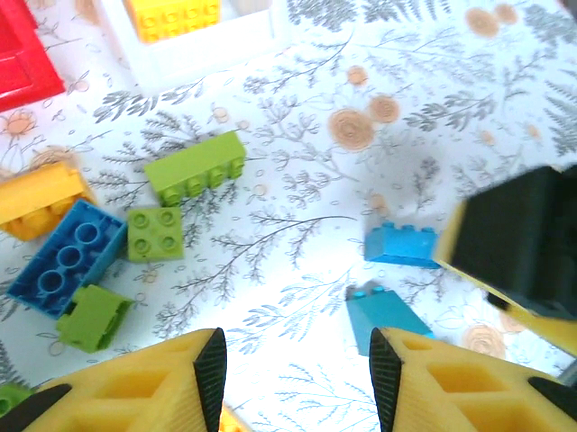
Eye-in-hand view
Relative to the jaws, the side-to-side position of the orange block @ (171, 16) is 9.1 centimeters to the left.
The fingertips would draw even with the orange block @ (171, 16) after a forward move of 22.6 centimeters.
